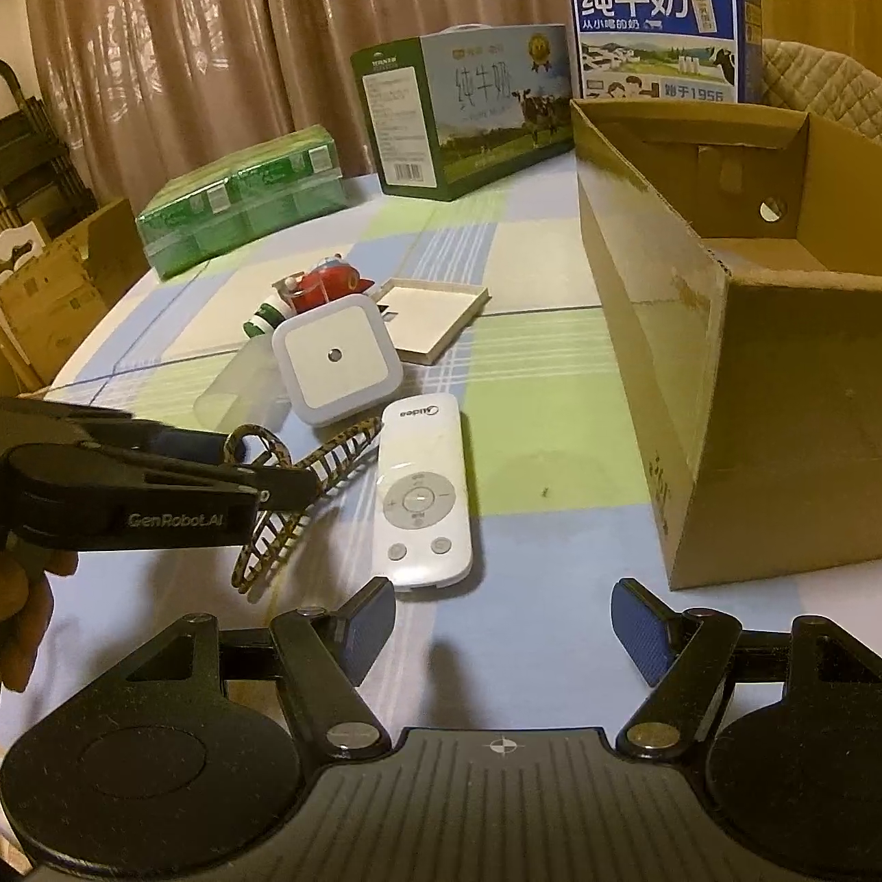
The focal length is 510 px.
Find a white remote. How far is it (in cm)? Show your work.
Position in the image: (421, 503)
Edge pixels: (376, 494), (466, 488)
Size in pixels = sqrt((466 - 376)**2 + (494 - 488)**2) = 90 px
True size ~ 4.1 cm
Depth = focal length * true size / size in pixels = 510 * 4.1 / 90 = 23.2 cm
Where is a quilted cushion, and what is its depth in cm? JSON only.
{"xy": [833, 85], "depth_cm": 45.9}
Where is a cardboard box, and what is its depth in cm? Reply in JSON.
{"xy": [833, 329], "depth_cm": 10.1}
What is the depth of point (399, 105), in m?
0.457
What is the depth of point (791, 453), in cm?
13.1
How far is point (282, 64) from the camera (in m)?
1.017
